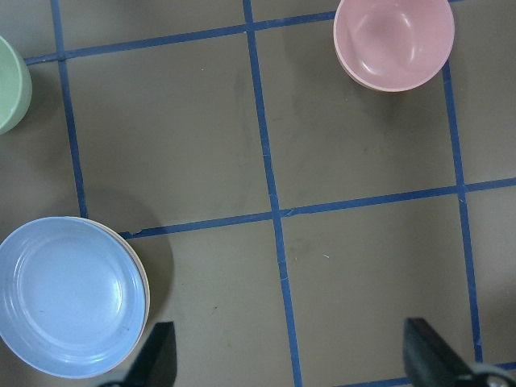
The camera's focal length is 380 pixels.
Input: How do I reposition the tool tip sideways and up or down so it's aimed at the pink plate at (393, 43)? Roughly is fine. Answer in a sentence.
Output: To point right at the pink plate at (393, 43), I need to shift 6in to the right and 8in up.
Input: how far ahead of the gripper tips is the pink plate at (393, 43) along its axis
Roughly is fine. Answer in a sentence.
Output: Along the gripper's pointing direction, the pink plate at (393, 43) lies ahead of the fingertips by 13in.
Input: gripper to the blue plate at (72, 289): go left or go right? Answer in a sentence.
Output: To center on the blue plate at (72, 289), the arm must translate left.
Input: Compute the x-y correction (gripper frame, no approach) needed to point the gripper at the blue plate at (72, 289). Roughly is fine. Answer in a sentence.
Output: Aligning the claw with the blue plate at (72, 289) in the gripper's frame takes 10in to the left and 4in down.
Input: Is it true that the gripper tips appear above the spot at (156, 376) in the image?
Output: Yes.
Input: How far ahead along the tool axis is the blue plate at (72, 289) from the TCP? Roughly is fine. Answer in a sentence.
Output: Moving straight along its axis, the tool tip reaches the level of the blue plate at (72, 289) after 12in.
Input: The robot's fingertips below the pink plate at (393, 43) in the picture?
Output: Yes.
